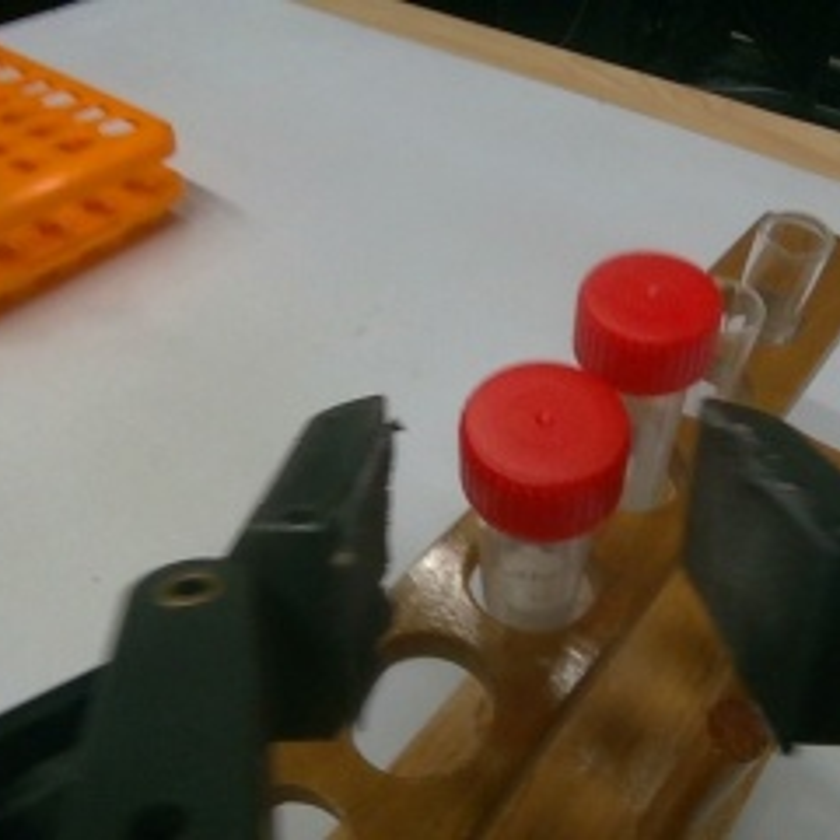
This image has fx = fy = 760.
[INFO] the red cap at (544, 425) width (centimetres): 1.9
[INFO] depth reading for the orange rack at (40, 183) (centimetres): 29.6
